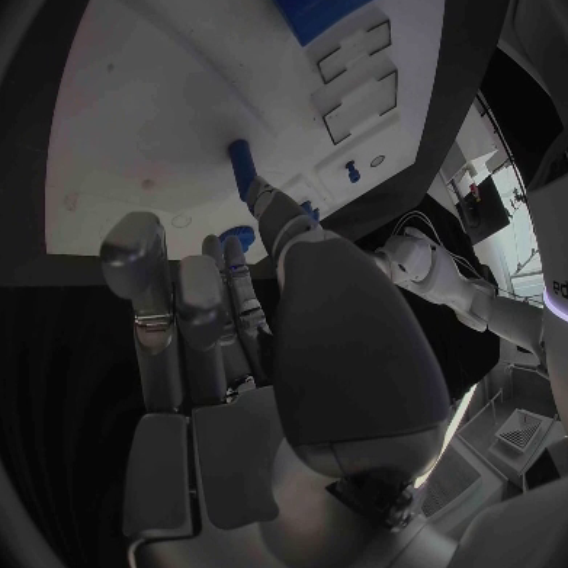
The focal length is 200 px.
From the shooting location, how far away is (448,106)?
0.156m

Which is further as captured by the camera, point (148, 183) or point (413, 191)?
point (413, 191)

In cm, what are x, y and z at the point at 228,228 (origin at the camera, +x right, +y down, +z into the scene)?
(-7.7, -6.1, 26.2)

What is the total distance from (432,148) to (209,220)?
1.232 feet

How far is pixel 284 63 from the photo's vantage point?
9.3 centimetres

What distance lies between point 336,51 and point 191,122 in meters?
0.099

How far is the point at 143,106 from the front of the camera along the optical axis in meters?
0.073

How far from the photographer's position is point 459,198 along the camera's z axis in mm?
1183

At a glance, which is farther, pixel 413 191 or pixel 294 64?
pixel 413 191

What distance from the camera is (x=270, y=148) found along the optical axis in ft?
0.487

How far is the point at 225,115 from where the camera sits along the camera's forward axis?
104mm

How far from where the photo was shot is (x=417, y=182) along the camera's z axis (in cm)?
37.9

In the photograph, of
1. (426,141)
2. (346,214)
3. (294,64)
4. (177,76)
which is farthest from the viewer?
(346,214)

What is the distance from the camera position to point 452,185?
3.939 ft

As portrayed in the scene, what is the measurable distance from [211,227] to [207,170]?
0.328 ft

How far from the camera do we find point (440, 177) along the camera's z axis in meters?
1.233

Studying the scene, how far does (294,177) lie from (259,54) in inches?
5.23

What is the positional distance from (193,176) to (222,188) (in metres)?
0.034

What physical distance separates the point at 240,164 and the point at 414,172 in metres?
0.376

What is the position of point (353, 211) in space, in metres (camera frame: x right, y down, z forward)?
(0.154, -0.128, 0.404)

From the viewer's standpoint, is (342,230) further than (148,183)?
Yes

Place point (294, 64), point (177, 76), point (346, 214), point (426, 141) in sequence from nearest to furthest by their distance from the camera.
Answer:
point (177, 76) < point (294, 64) < point (426, 141) < point (346, 214)

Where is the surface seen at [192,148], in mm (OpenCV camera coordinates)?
(-65, -74, 115)
